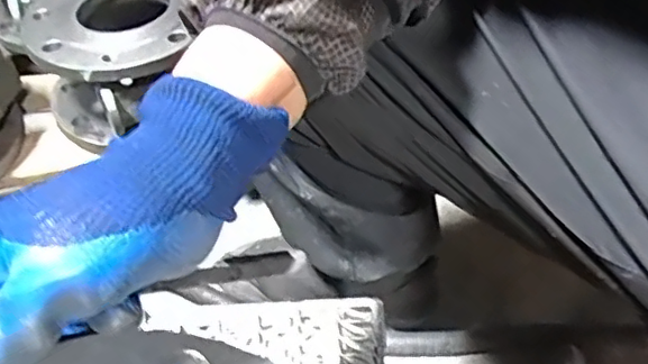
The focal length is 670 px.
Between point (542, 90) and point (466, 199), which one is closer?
point (542, 90)

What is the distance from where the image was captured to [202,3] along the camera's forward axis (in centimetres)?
28.8

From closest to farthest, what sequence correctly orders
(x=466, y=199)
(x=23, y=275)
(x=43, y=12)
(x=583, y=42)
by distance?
(x=23, y=275) → (x=583, y=42) → (x=466, y=199) → (x=43, y=12)

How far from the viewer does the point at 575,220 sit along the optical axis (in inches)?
14.08

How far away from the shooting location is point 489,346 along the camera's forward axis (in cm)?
68.5

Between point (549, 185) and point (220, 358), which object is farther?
point (549, 185)

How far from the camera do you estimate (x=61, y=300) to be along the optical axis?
22.2cm

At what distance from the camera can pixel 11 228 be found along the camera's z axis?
231 millimetres

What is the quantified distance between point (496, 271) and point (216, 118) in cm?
56.9

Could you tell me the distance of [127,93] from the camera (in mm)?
644

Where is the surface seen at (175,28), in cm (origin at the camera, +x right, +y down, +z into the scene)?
(-14.9, -15.4, 65.6)

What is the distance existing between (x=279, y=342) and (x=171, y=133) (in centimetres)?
25.5

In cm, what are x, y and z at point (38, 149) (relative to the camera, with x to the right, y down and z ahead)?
(-30.1, -3.4, 68.7)

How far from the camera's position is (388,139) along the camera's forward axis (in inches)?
15.80

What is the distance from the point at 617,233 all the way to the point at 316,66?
0.591 ft

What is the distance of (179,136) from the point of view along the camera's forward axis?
0.248 meters

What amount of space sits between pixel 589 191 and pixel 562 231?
0.107ft

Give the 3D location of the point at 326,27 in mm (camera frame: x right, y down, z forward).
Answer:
(1, -62, 268)

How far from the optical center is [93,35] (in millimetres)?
621

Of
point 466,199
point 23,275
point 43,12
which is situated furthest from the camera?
point 43,12

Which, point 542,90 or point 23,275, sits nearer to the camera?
point 23,275

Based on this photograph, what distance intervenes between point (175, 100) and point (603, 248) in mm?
236

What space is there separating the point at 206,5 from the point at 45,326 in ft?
0.483
